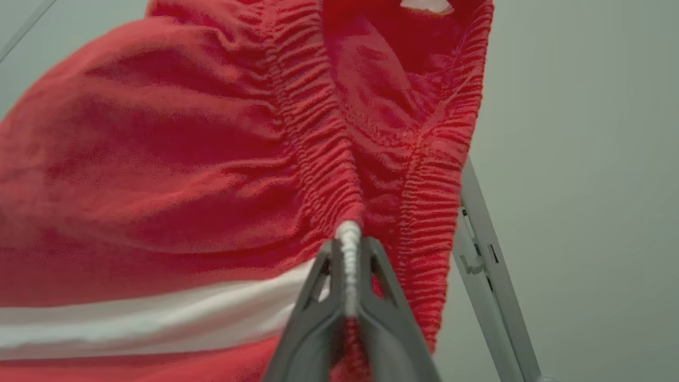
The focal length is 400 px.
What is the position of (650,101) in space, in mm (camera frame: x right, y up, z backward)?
(346, 100, -437)

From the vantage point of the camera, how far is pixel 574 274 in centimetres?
51.1

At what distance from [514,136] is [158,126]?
18.19 inches

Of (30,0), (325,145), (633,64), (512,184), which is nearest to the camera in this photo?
(325,145)

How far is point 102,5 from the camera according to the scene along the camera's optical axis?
673 mm

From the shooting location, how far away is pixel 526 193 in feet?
1.691

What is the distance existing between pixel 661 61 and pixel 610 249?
0.731 ft

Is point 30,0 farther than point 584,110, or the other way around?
point 30,0

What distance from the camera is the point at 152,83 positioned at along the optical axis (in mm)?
147

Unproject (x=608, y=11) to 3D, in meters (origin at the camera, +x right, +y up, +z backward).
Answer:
(0.294, 0.195, -0.434)

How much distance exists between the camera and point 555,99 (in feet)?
1.567

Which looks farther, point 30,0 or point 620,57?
point 30,0

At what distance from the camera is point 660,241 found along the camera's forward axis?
46.4 centimetres

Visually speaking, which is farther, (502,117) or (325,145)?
(502,117)

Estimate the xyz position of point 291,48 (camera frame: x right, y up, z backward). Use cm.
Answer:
(-1.6, 4.9, -14.0)

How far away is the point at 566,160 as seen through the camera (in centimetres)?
48.8

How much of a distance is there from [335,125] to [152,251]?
0.085 metres

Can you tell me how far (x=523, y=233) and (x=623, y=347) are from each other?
200 mm

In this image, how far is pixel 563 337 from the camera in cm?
53.1

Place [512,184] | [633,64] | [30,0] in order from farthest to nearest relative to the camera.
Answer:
1. [30,0]
2. [512,184]
3. [633,64]

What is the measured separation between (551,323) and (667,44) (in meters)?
0.363

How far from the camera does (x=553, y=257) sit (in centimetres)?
51.7

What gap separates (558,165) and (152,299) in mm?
493
